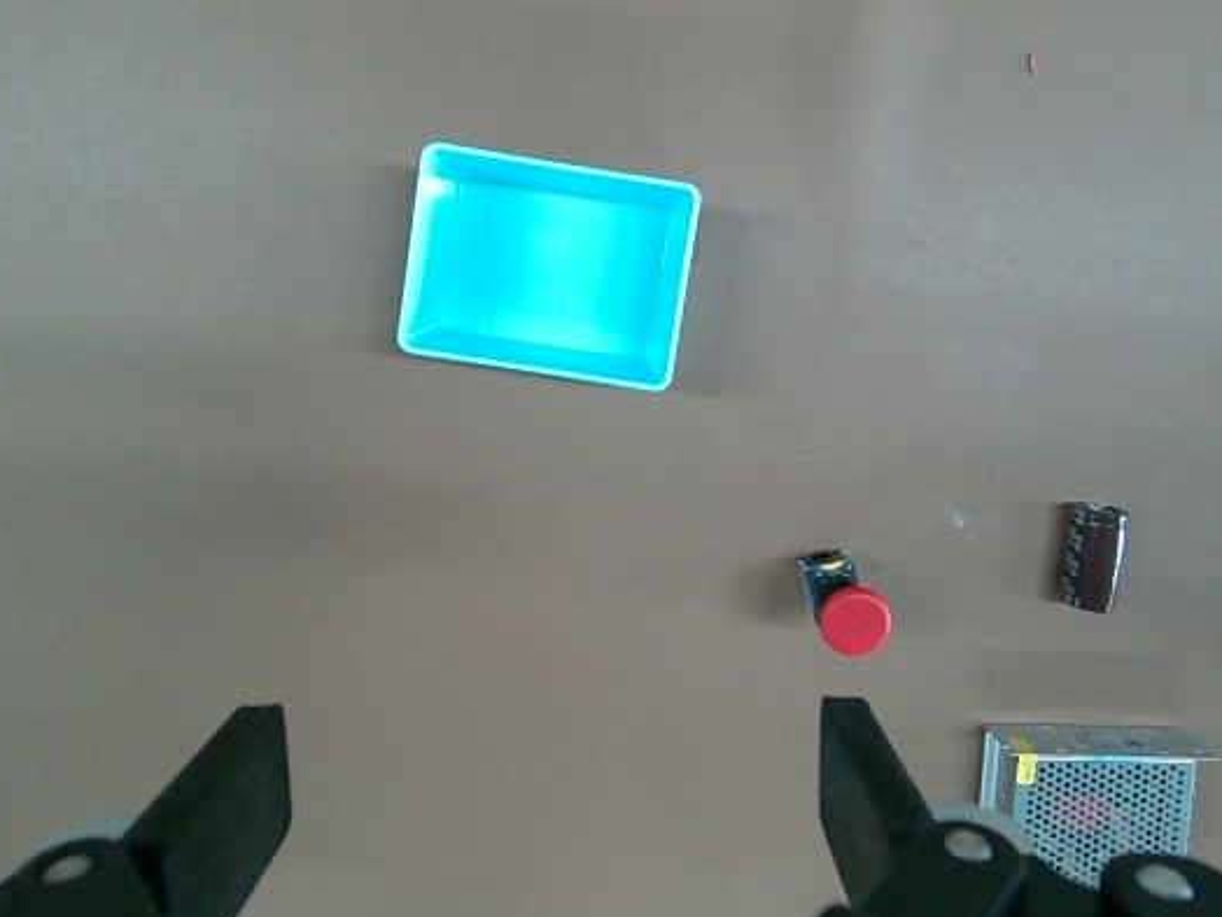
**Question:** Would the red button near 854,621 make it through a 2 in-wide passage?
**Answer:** Yep

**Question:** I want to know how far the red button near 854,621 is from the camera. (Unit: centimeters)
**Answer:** 48 cm

